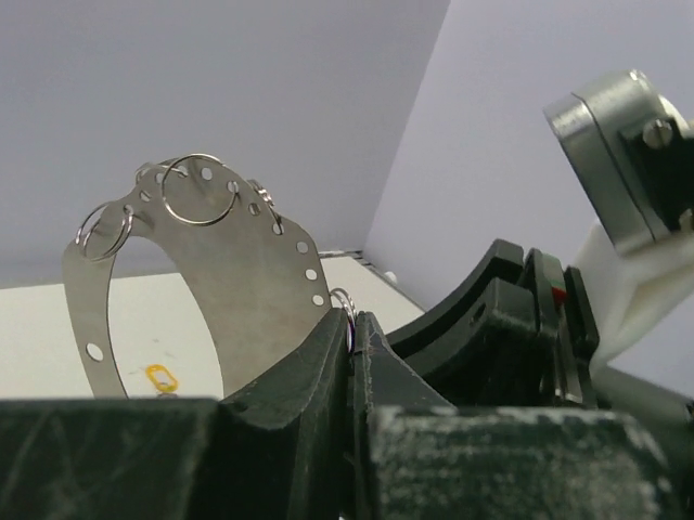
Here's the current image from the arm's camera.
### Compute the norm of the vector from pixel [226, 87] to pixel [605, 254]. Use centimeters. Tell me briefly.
The actual distance between pixel [226, 87] and pixel [605, 254] is close to 68.7 centimeters.

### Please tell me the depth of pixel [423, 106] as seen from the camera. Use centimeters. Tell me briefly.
Pixel [423, 106] appears at a camera distance of 97.3 centimeters.

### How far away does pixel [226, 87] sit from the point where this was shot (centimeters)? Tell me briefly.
The camera is separated from pixel [226, 87] by 71.0 centimeters.

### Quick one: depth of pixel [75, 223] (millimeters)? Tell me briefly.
Pixel [75, 223] has a depth from the camera of 684 millimeters.

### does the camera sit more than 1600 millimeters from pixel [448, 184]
nope

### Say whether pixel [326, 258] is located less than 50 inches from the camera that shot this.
yep

